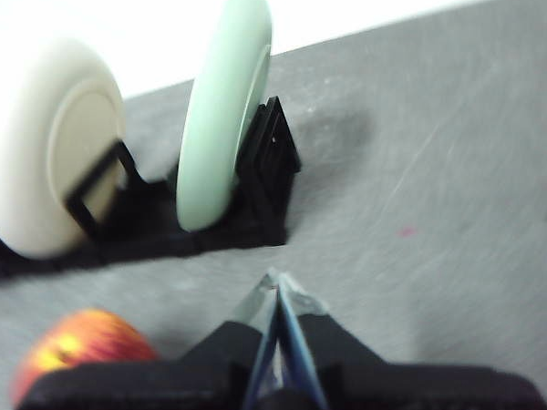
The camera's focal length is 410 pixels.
In this photo, of the surface at (438, 356) and the surface at (365, 272), the more distant one is the surface at (365, 272).
The camera sees the surface at (36, 254) at a depth of 35 centimeters.
Between the surface at (216, 201) and the surface at (497, 35), the nearer to the camera turns out to be the surface at (216, 201).
The range from the camera to the surface at (304, 275) is 30 centimeters.
Going straight from the surface at (438, 356) to the surface at (497, 35) covers 44 centimeters.
distance from the surface at (343, 213) to the surface at (216, 201) is roughly 11 centimeters
distance from the surface at (304, 275) to the surface at (365, 272) is roughly 4 centimeters
